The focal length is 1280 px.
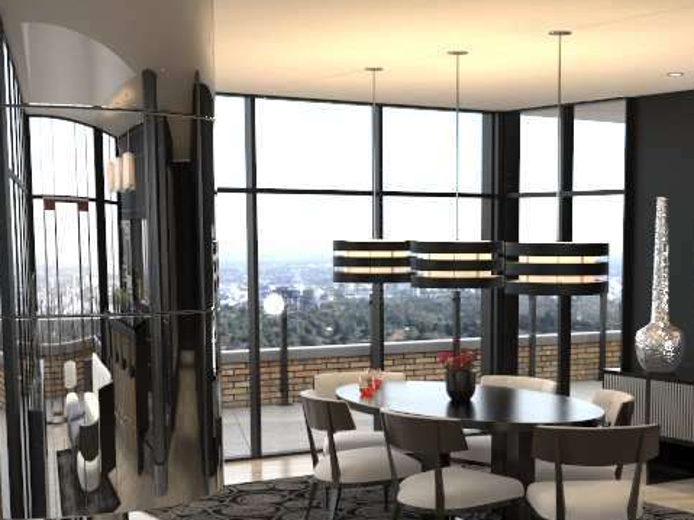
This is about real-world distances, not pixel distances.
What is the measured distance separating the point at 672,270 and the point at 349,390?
2.82m

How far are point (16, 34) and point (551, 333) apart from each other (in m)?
7.21

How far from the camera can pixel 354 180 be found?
1023cm

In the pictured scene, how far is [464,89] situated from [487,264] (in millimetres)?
2413

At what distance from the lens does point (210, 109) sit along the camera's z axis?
411 cm

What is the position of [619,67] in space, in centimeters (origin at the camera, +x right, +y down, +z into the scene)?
(168, -118, 793)

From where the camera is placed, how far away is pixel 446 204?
1067 centimetres

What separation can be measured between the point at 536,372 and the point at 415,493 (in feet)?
13.6

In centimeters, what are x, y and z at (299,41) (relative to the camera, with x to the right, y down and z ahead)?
(-25, -115, 705)

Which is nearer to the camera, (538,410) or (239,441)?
(538,410)

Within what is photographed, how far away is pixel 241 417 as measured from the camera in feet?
32.1

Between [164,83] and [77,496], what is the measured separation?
4.08 ft

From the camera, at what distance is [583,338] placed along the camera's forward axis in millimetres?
10036

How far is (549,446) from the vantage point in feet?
19.9

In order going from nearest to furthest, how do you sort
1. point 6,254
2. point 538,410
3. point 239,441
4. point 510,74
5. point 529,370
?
1. point 6,254
2. point 538,410
3. point 510,74
4. point 239,441
5. point 529,370

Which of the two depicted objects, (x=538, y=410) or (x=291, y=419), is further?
(x=291, y=419)

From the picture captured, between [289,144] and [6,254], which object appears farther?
[289,144]

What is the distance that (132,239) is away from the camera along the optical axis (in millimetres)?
3857

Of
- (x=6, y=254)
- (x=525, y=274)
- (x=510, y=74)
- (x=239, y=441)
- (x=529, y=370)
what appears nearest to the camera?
(x=6, y=254)

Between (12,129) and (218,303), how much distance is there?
32.5 inches

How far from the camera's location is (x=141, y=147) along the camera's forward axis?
152 inches

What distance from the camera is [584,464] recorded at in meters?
6.03

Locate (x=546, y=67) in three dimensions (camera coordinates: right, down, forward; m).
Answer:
(1.23, -1.18, 7.98)
